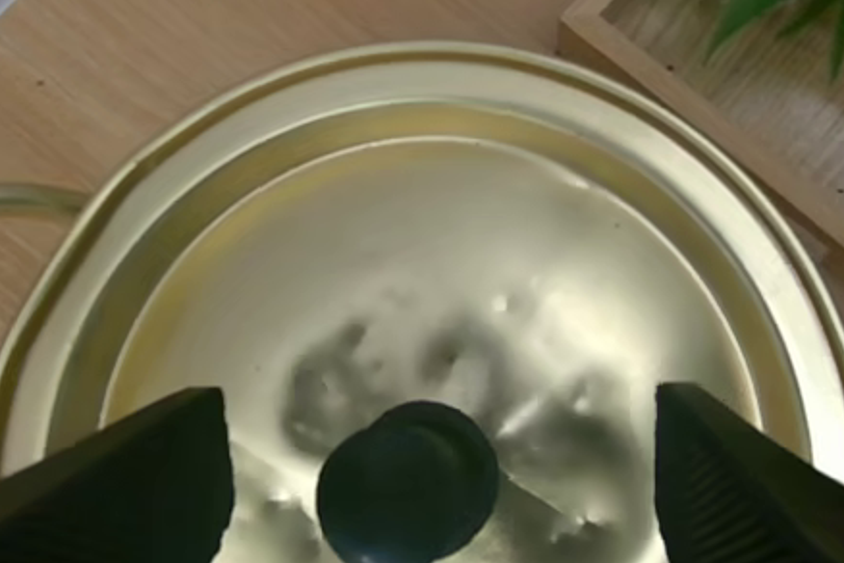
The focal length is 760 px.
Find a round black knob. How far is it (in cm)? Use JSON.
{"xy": [407, 488], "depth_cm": 11.5}
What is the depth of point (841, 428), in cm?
13.9
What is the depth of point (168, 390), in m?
0.15
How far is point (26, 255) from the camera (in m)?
0.23
